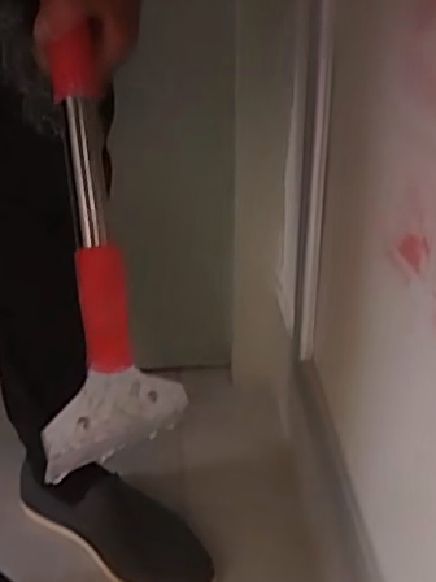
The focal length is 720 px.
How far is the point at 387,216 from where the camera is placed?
0.386 metres

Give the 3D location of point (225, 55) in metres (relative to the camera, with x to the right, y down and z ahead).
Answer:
(0.007, -0.252, 0.783)

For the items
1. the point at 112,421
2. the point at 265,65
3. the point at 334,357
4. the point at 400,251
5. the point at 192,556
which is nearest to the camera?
the point at 400,251

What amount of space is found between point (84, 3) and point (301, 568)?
18.24 inches

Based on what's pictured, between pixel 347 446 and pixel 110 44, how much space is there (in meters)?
0.291

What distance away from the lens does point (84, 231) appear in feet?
1.392

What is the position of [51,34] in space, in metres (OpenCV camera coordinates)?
(-0.099, -0.152, 0.427)

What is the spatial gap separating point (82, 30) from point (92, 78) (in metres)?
0.029

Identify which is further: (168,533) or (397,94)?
(168,533)

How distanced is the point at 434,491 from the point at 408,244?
0.385 ft

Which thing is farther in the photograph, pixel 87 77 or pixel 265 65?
pixel 265 65

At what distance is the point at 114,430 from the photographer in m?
0.410

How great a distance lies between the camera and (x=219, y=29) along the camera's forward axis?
77.5cm

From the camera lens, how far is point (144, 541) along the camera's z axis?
2.016ft

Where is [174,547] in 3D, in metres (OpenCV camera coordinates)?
(-0.038, 0.220, 0.618)

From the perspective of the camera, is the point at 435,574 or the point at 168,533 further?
the point at 168,533

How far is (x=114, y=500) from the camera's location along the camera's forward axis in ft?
2.065

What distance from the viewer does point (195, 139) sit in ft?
2.655

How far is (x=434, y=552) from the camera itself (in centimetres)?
33.4

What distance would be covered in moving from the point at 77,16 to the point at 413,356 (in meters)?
0.274

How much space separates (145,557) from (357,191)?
0.360m

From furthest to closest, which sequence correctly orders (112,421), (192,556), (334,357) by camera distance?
1. (192,556)
2. (334,357)
3. (112,421)

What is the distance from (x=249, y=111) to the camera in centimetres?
79.6
